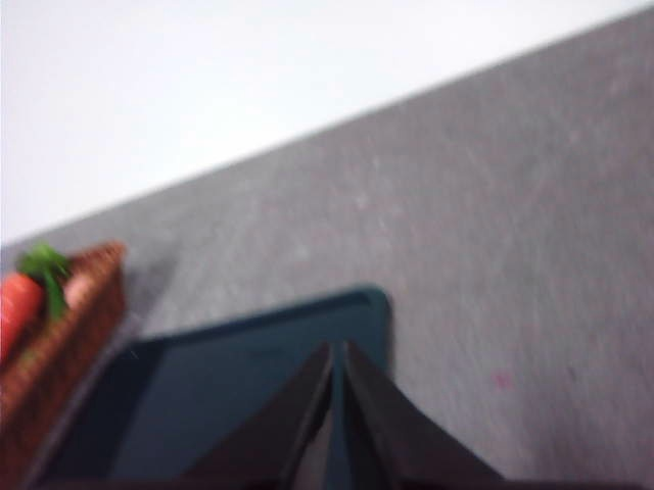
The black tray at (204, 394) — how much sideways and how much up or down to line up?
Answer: Left 3.8 in, then down 6.1 in
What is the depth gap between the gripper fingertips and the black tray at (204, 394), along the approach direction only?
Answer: About 6.8 in
